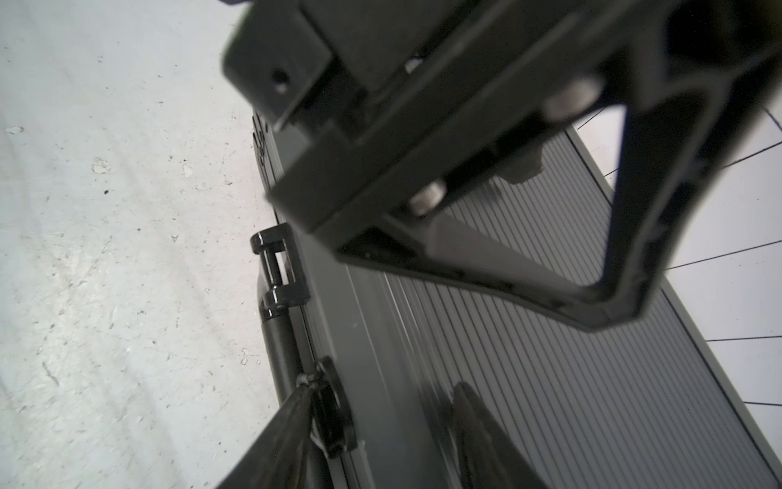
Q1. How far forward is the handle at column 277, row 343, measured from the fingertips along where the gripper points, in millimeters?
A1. 41

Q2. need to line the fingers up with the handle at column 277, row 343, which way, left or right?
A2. left

